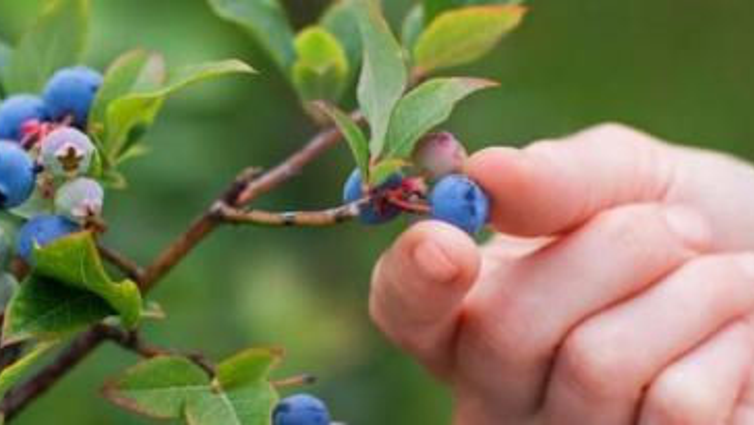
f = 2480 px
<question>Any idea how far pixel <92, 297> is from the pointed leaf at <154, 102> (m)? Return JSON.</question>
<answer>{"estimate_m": 0.048}</answer>
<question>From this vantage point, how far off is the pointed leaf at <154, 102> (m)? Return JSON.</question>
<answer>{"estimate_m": 0.483}</answer>
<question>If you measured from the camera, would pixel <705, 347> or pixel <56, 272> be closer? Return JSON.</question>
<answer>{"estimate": "pixel <56, 272>"}</answer>
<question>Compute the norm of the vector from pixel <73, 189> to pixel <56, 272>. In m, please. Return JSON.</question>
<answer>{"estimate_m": 0.018}</answer>
